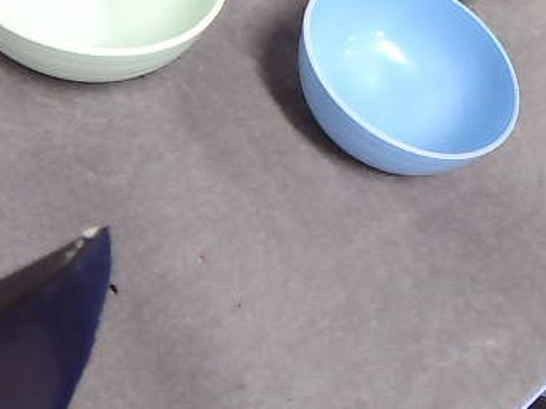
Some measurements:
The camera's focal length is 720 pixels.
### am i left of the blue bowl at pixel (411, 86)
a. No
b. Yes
b

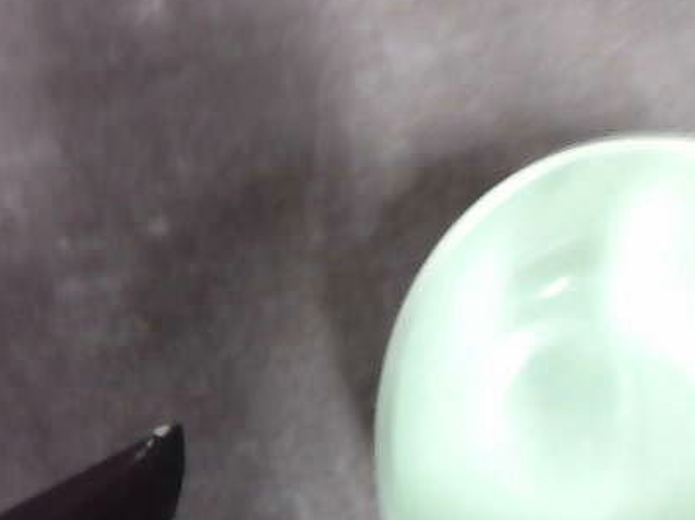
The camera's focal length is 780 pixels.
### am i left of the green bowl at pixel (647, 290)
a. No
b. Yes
b

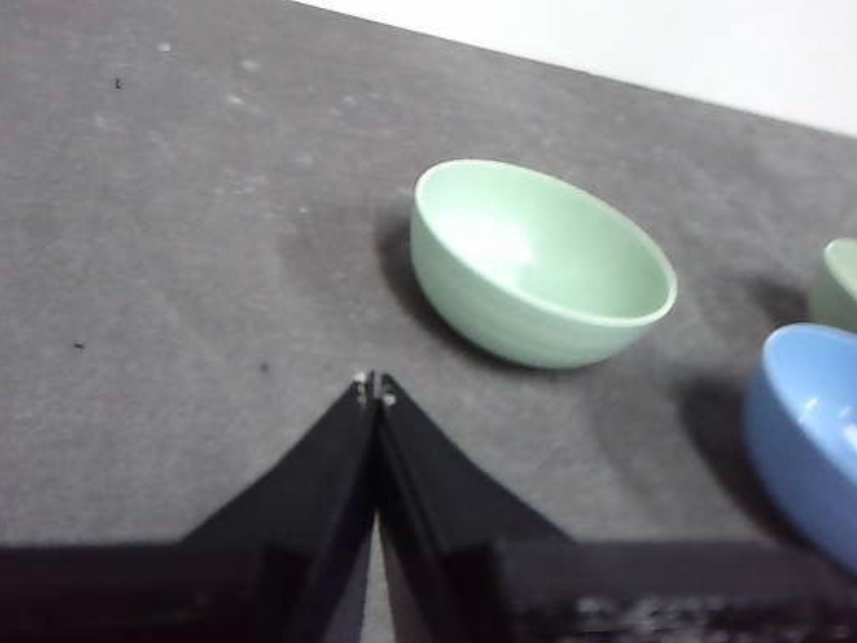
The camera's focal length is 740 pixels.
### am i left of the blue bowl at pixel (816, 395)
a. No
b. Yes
b

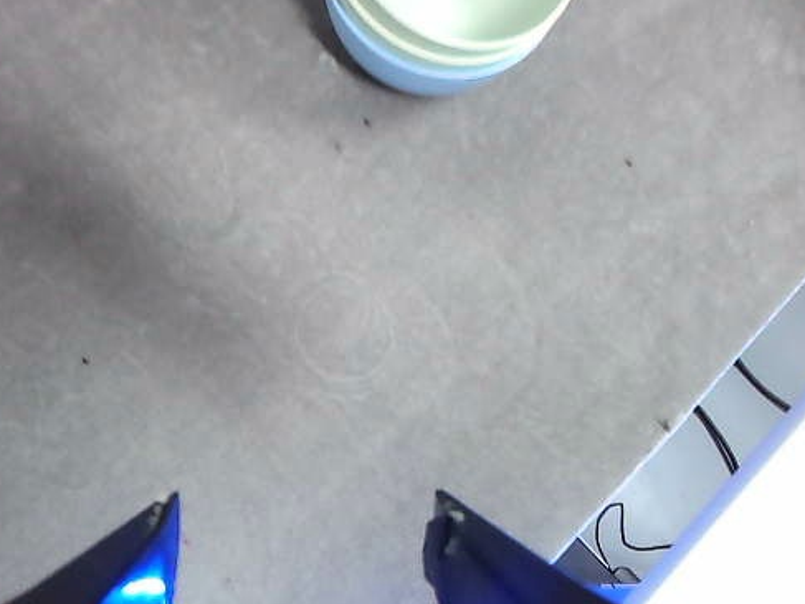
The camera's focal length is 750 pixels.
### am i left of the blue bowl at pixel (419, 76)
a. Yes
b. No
a

